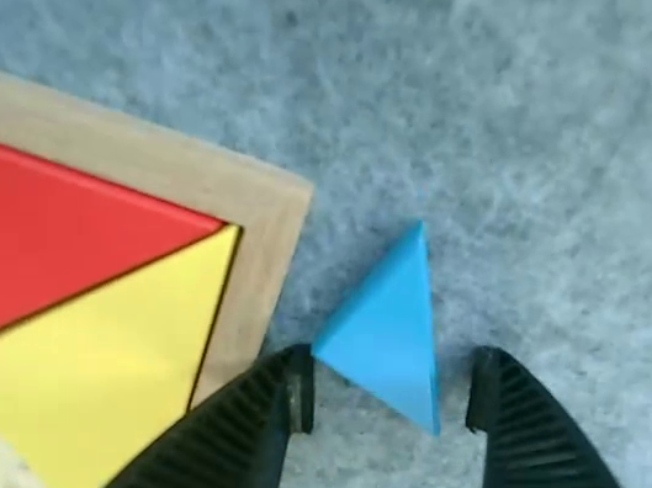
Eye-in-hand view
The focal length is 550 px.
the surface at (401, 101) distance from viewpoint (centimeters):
10.0
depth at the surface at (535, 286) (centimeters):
11.1
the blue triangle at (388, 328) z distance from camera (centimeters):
10.6
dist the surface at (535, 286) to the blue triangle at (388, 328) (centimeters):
3.2
